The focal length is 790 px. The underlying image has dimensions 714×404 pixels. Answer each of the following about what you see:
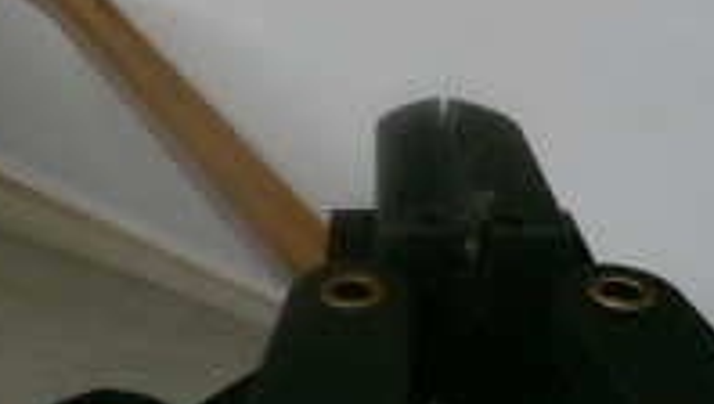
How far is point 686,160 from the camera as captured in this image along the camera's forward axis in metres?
0.224

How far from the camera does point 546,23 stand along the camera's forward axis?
10.57 inches

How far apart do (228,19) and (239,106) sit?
0.049m

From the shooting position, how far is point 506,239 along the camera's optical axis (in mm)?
78

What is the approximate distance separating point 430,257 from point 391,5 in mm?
224

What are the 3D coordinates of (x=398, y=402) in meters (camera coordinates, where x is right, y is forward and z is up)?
(0.003, 0.060, -0.015)

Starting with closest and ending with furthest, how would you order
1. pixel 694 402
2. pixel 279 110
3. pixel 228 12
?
pixel 694 402 → pixel 279 110 → pixel 228 12

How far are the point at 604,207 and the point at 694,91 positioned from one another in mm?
53

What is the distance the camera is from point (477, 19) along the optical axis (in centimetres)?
27.6

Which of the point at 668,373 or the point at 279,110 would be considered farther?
the point at 279,110

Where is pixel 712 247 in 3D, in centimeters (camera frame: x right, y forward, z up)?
(9.4, 20.7, -1.2)

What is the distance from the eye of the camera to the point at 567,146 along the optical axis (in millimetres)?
236

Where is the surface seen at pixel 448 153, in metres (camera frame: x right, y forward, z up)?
(0.011, 0.096, 0.006)

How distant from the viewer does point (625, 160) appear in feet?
0.748

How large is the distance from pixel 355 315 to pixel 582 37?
0.216 metres

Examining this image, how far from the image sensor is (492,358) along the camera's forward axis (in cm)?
8.3

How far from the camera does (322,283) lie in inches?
2.93

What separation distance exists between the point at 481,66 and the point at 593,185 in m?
0.061

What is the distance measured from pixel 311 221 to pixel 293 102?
0.185 ft

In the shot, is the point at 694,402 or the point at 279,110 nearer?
the point at 694,402

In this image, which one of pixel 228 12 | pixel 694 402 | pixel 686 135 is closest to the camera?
pixel 694 402

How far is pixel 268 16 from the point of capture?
0.300 m
